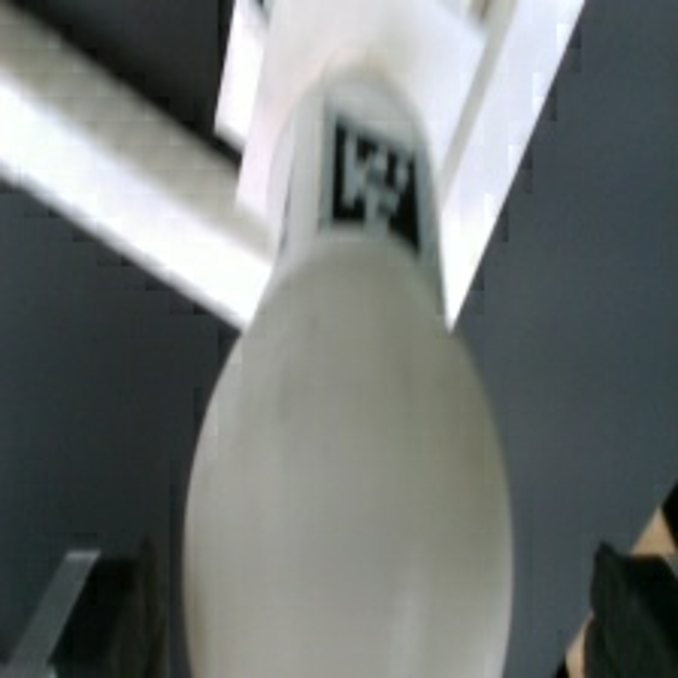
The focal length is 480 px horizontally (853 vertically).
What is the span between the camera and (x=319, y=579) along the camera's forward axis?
68 millimetres

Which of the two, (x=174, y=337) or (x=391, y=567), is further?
(x=174, y=337)

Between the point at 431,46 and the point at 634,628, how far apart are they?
0.307 ft

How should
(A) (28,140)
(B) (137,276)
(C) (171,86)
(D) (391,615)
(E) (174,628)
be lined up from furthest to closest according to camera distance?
(E) (174,628) → (B) (137,276) → (C) (171,86) → (A) (28,140) → (D) (391,615)

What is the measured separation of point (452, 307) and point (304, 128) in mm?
98

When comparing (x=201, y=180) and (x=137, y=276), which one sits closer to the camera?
(x=201, y=180)

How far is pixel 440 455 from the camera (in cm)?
7.4

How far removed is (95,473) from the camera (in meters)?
0.271

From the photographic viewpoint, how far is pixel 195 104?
0.663 ft

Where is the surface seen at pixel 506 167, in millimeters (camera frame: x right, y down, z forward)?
(61, -35, 179)

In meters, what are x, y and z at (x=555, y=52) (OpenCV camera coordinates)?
(0.073, -0.054, 0.165)

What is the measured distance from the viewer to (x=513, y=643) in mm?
319

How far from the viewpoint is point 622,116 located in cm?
20.4

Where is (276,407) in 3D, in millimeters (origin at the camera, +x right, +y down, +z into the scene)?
(-11, 7, 76)

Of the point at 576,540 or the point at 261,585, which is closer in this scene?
the point at 261,585

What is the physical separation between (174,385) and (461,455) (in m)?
0.205

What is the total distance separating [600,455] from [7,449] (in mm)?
329

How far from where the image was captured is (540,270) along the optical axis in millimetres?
229

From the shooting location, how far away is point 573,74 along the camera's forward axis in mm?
198

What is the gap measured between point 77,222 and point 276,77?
13.6 cm

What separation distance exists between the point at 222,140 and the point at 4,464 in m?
0.176

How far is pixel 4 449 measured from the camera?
266 millimetres

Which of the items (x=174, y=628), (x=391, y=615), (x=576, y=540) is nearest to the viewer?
(x=391, y=615)
